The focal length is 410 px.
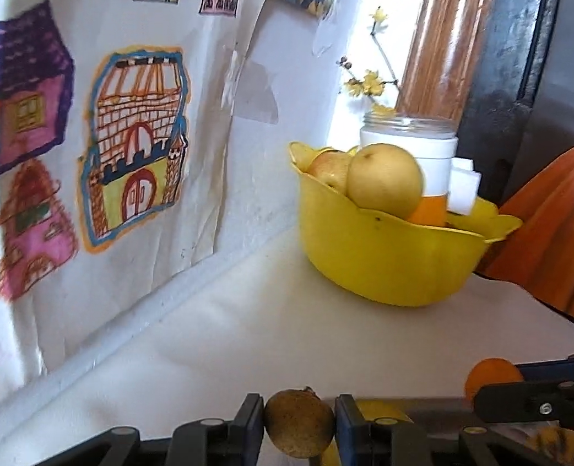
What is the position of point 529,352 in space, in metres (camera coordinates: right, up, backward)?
(0.231, -0.104, -0.326)

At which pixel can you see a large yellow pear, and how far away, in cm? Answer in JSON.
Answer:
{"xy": [384, 179], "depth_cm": 26.7}

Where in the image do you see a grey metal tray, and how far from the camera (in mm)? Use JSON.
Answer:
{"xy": [433, 409], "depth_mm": 229}

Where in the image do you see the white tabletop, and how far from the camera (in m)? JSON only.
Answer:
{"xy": [240, 332], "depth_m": 0.284}

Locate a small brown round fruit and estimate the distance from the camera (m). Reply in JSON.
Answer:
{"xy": [299, 424], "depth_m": 0.130}

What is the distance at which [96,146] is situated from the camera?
17.9cm

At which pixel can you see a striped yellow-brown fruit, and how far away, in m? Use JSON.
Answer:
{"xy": [565, 448], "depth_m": 0.168}

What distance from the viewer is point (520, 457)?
6.9 centimetres

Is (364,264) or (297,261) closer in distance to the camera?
(364,264)

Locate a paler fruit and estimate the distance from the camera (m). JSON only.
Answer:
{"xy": [328, 167], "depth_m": 0.346}

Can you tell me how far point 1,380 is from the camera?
145 millimetres

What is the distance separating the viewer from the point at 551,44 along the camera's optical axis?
50.1 centimetres

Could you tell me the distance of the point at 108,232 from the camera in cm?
20.2

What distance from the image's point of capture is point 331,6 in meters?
0.359

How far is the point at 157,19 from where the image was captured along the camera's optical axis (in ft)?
0.605

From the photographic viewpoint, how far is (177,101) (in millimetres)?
223

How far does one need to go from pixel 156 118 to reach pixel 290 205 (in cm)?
23.3

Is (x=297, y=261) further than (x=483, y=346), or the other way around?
(x=297, y=261)

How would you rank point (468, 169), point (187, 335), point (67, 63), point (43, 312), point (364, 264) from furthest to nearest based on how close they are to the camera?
point (468, 169)
point (364, 264)
point (187, 335)
point (43, 312)
point (67, 63)

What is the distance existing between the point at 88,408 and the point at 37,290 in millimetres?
78

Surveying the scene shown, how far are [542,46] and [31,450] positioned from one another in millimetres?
766

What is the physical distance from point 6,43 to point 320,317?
0.281 m

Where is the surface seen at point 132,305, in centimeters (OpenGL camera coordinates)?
(-10.2, -4.5, -25.1)
